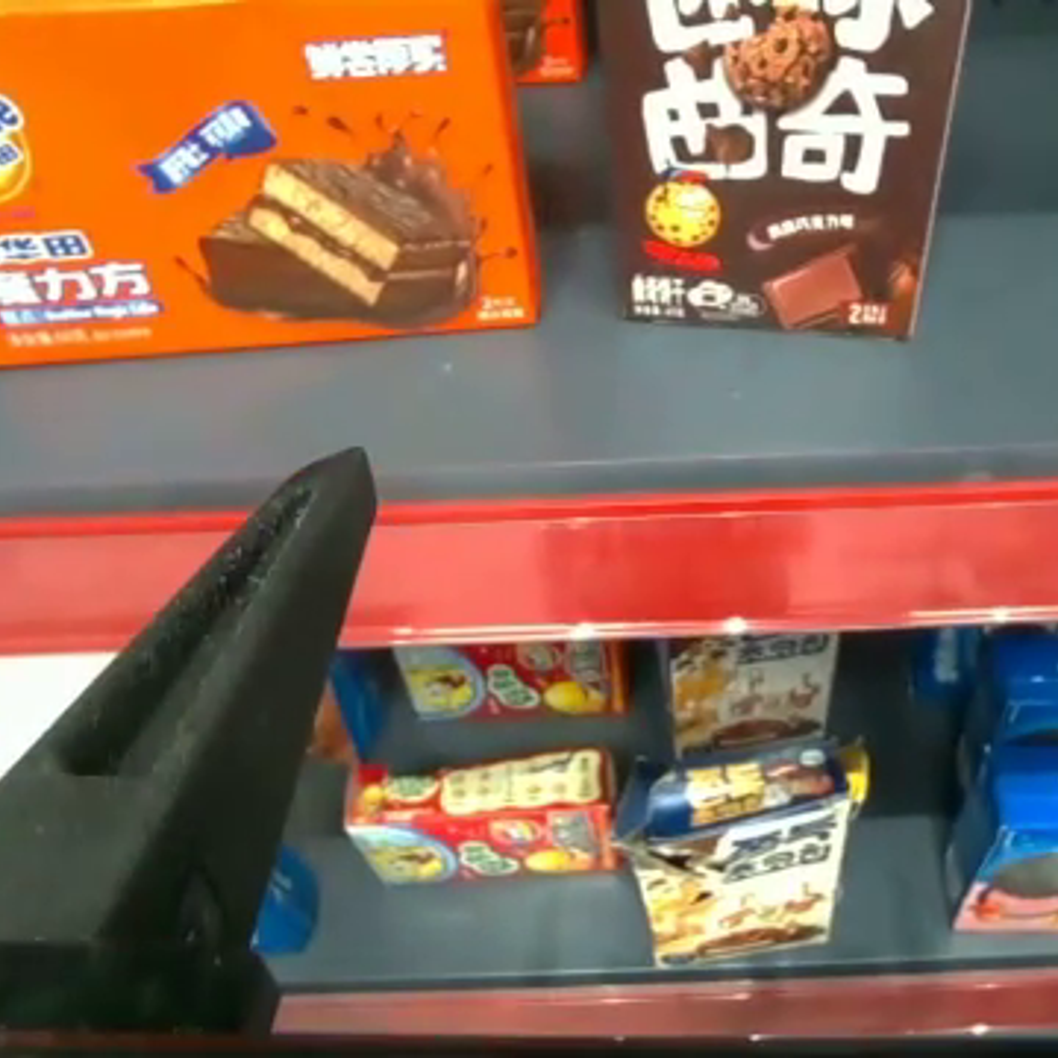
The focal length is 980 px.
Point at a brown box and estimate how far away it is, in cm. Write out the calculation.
Pixel: (777, 98)
Opposite edges: (615, 168), (938, 168)
Size in pixels = 938 - 615 = 323 px
Real size ~ 8.6 cm
Distance = focal length * real size / size in pixels = 980 * 8.6 / 323 = 26.1 cm
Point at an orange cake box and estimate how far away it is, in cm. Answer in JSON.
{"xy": [163, 174], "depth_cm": 25.8}
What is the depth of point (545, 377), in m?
0.29
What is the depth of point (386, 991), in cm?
55.8
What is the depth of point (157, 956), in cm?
7.2
